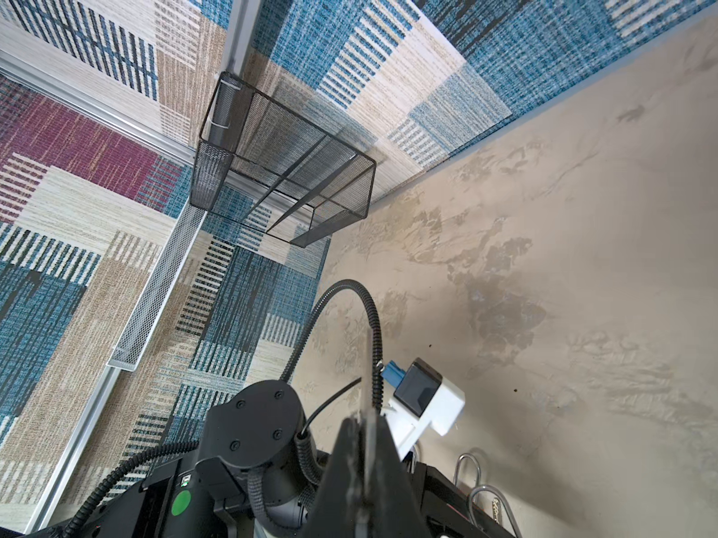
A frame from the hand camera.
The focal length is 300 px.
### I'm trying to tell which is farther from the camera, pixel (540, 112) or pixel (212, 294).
Pixel (212, 294)

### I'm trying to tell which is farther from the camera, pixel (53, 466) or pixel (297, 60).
Pixel (53, 466)

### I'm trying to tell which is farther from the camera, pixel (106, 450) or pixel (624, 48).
Pixel (106, 450)

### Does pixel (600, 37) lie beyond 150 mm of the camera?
Yes

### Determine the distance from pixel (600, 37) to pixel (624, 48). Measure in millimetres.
32 mm

